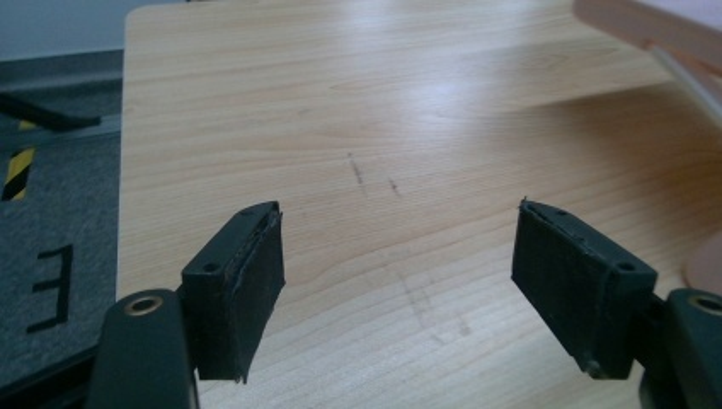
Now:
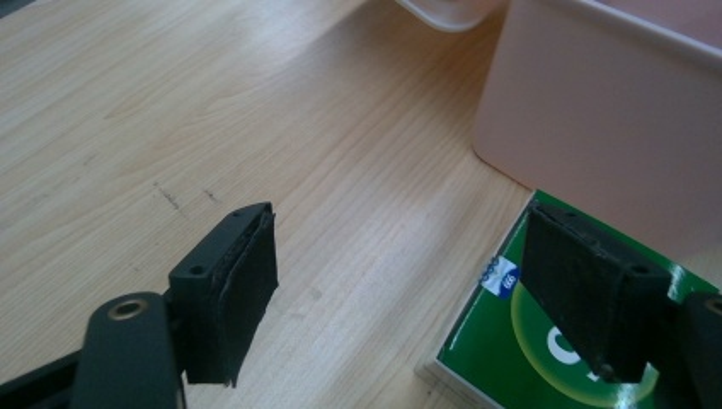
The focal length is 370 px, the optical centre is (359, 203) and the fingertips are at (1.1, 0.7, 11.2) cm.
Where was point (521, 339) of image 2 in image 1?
out of view
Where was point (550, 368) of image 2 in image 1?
out of view
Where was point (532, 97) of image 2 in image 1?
out of view
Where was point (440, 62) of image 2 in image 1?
[665, 175]
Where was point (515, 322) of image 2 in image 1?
out of view
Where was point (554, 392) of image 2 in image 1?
out of view
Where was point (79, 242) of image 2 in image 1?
[267, 169]
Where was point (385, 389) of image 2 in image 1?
out of view
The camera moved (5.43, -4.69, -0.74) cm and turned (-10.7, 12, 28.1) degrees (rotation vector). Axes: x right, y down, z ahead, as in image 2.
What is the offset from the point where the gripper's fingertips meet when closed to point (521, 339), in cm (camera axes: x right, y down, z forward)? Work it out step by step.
In image 1: out of view, so can't triangulate
Depth ≈ 12.9 cm
Right of the camera = (x - centre x) · depth / focal length = (521 - 359) · 12.9 / 370 = 5.6 cm
Down from the camera = (y - centre y) · depth / focal length = (339 - 203) · 12.9 / 370 = 4.7 cm
From the fingertips = (right, down, depth) - fingertips = (5.6, 4.7, 12.9) - (1.1, 0.7, 11.2) = (4.5, 4.0, 1.7) cm
Would closing now pinch that exact spot? no
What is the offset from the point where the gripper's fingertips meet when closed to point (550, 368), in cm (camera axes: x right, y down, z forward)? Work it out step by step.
In image 1: out of view, so can't triangulate
Depth ≈ 12.4 cm
Right of the camera = (x - centre x) · depth / focal length = (550 - 359) · 12.4 / 370 = 6.4 cm
Down from the camera = (y - centre y) · depth / focal length = (368 - 203) · 12.4 / 370 = 5.5 cm
From the fingertips = (right, down, depth) - fingertips = (6.4, 5.5, 12.4) - (1.1, 0.7, 11.2) = (5.3, 4.8, 1.2) cm
Would closing now pinch that exact spot? no
